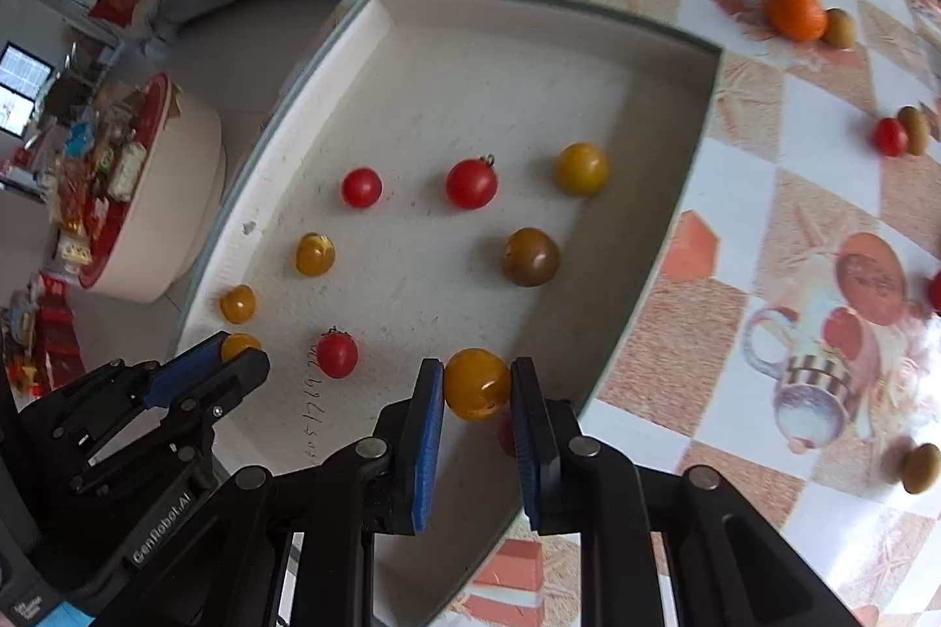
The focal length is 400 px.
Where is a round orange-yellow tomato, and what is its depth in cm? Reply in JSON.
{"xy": [476, 384], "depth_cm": 11.4}
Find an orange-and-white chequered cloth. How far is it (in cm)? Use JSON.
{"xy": [777, 140], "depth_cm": 14.2}
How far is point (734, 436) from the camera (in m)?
0.127
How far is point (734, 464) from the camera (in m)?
0.124
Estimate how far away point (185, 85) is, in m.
1.434
